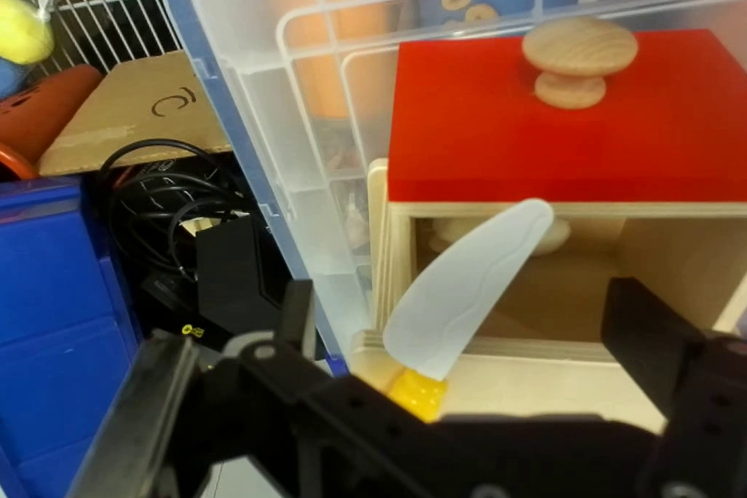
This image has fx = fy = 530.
1. If the gripper picked up the blue bin at (22,335), would it bring it closer to the camera or farther from the camera to place it at the white blade?
closer
2. Horizontal direction for moving the white blade to the blue bin at (22,335)? (left/right)
left
3. Judging by the photo, is the round grained knob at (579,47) more to the left or more to the right than the blue bin at (22,335)?
right
4. The blue bin at (22,335) stays where it is. Does the round grained knob need to move up or down in the image to get there?
down
5. Which vertical direction in the frame gets the round grained knob over to the white blade?
down
